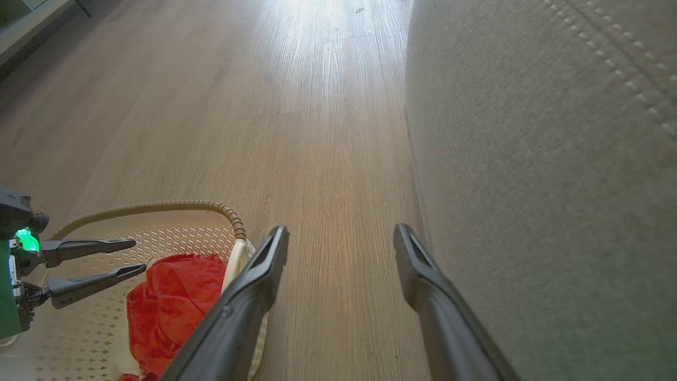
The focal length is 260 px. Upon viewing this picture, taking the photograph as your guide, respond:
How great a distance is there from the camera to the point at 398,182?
47.3cm

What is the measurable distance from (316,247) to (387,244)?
0.115 m

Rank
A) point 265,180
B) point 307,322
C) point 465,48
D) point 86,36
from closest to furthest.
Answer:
point 465,48, point 307,322, point 265,180, point 86,36

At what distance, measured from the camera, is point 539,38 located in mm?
115

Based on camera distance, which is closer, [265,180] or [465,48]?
[465,48]

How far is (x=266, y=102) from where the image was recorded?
2.167ft

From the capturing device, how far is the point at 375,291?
381 millimetres

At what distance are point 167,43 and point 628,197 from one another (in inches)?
50.88

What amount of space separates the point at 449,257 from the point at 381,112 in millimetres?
428

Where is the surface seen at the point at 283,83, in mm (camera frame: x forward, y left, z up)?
(693, 144, 283)

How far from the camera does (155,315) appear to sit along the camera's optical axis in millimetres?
332

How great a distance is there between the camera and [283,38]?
831mm

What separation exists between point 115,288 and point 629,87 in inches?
22.77

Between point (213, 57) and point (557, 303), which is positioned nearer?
point (557, 303)

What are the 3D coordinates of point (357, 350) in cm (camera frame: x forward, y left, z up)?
(34.6, -2.6, -21.1)

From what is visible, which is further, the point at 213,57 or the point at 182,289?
the point at 213,57

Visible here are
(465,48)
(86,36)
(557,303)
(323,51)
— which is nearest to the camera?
(557,303)

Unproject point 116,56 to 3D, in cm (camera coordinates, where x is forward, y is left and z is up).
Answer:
(100.4, 87.9, 53.5)

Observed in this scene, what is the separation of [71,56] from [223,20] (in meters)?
0.760

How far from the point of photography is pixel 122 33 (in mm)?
1123

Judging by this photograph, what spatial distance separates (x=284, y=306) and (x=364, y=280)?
124 millimetres

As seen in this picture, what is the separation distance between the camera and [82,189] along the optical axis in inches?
24.21

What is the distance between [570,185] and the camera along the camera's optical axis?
0.097 m
